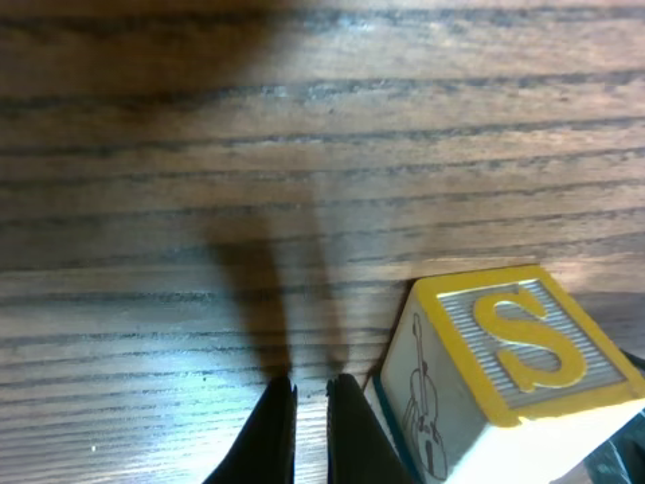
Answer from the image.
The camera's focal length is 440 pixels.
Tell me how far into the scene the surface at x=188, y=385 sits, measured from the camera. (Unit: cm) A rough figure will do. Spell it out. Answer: nine centimetres
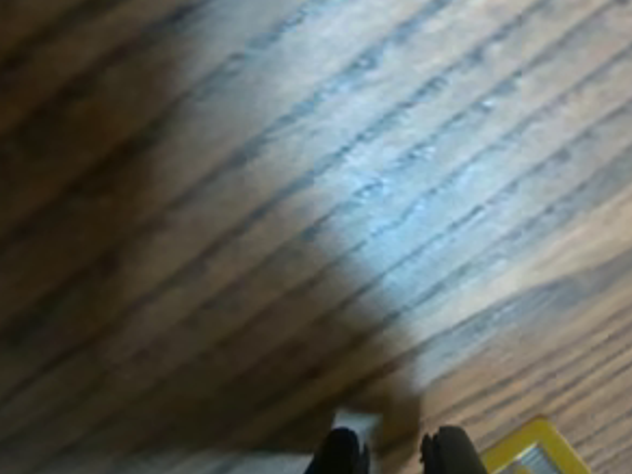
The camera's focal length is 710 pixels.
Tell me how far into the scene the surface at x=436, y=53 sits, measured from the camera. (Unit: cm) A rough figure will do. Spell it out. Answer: seven centimetres
